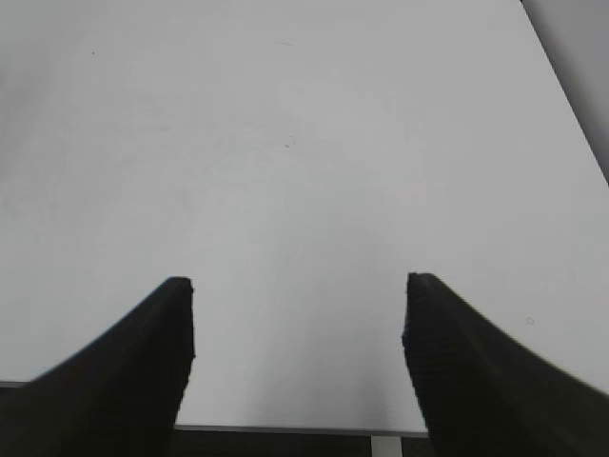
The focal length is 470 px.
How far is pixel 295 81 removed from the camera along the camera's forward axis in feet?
1.762

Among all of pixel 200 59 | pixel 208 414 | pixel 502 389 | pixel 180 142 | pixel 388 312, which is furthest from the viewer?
pixel 200 59

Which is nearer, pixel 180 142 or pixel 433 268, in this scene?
pixel 433 268

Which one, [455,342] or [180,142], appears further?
[180,142]

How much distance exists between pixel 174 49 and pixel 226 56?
0.065 meters

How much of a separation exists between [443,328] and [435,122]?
1.446 feet

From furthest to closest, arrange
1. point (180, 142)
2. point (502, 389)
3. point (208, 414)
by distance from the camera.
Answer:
point (180, 142)
point (208, 414)
point (502, 389)

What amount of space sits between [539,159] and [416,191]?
0.139 m

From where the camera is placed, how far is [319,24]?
0.610 meters

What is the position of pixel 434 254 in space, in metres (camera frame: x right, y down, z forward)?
(0.110, 0.037, 0.401)

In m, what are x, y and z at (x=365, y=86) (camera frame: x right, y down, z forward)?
(0.068, -0.144, 0.537)

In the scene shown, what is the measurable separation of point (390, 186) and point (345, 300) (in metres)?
0.131

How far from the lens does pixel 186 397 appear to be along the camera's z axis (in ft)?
1.060

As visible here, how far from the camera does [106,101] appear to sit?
50.3cm

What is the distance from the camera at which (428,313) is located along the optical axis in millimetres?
102

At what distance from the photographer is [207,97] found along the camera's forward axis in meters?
0.514

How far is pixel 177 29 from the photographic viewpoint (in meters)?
0.589

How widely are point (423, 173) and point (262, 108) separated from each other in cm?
18.7

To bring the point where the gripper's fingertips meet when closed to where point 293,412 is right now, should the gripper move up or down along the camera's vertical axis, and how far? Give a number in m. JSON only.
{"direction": "down", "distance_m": 0.112}

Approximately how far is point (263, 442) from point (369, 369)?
0.289ft

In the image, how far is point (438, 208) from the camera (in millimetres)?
432

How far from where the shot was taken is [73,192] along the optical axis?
42.6 cm

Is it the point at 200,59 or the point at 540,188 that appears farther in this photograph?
the point at 200,59

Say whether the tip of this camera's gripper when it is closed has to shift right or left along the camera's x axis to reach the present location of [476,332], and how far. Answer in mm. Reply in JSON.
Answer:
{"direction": "right", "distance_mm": 33}

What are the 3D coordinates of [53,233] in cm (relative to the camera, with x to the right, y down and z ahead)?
(-21.4, 1.9, 39.9)

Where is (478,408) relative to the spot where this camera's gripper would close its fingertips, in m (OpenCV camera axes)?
(0.030, 0.008, -0.042)

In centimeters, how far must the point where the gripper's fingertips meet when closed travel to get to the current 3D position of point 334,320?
24.8
